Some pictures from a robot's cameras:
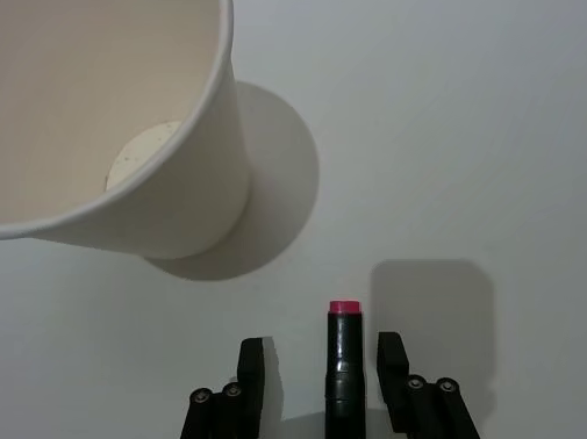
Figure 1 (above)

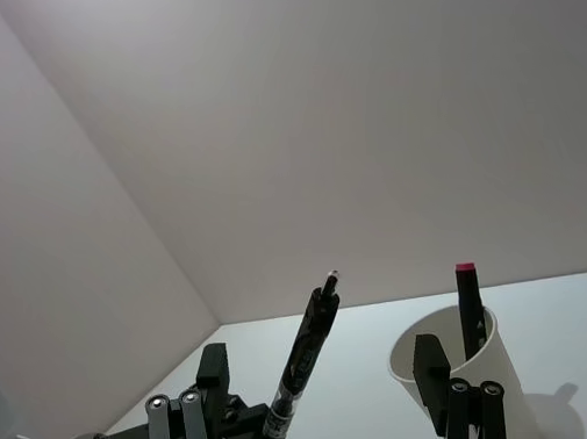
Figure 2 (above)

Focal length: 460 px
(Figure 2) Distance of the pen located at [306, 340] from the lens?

About 18.2 centimeters.

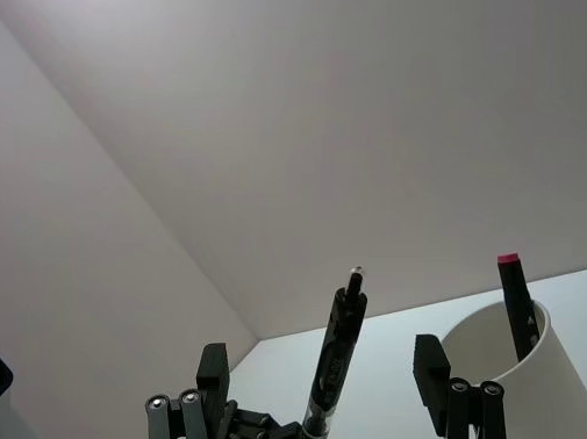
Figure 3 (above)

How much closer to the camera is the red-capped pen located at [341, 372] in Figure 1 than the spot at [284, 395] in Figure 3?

53.7 centimeters.

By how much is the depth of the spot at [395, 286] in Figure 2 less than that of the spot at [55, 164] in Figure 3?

17.6 centimeters.

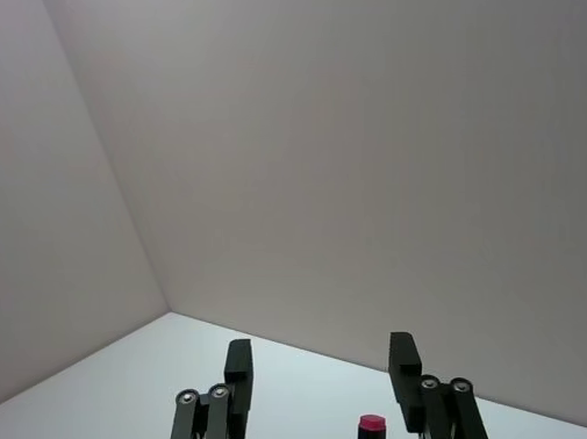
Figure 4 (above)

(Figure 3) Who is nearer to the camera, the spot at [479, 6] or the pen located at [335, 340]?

The pen located at [335, 340].

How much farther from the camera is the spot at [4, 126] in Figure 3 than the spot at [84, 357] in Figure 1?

62.6 centimeters.

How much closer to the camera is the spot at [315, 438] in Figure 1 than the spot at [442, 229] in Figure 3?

39.7 centimeters.

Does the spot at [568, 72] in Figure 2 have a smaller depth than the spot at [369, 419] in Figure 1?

No.

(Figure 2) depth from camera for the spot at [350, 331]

About 69.2 centimeters.

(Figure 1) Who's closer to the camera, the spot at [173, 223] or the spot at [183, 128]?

The spot at [183, 128].

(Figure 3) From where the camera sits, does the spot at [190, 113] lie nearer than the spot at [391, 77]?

No.

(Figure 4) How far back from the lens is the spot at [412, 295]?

About 46.2 centimeters.

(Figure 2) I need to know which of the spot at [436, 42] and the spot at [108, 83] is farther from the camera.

The spot at [108, 83].

